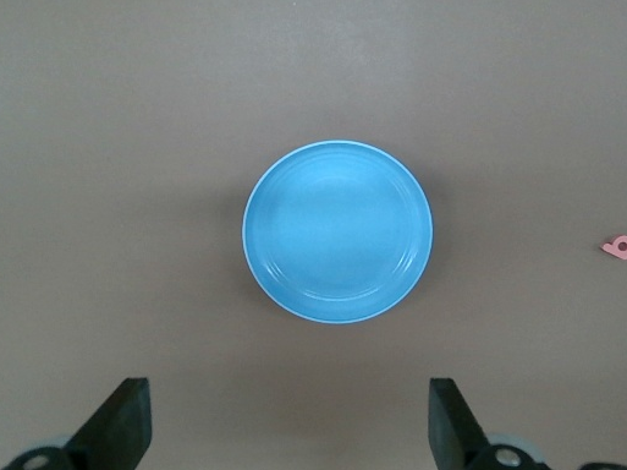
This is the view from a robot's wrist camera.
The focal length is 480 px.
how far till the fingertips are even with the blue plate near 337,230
about 35.1 centimeters
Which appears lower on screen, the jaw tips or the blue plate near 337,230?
the jaw tips
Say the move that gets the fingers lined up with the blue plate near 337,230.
right: 2.9 centimeters; up: 0.8 centimeters
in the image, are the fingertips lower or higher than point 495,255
lower
